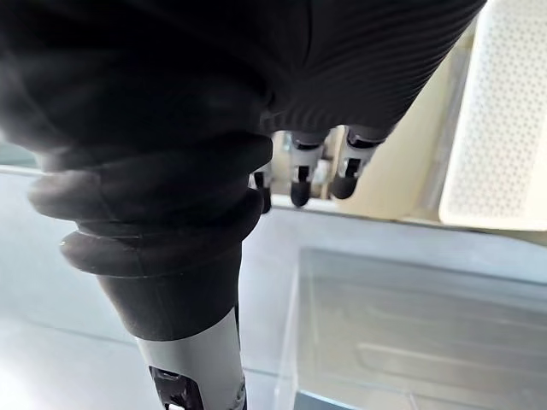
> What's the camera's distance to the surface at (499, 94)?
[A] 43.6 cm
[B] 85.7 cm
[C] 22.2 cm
[A]
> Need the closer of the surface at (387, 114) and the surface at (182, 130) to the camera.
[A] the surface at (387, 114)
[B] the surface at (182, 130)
[B]
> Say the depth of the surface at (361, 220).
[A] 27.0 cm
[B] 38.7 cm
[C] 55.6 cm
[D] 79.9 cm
[D]
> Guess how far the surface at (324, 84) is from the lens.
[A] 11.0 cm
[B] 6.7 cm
[B]
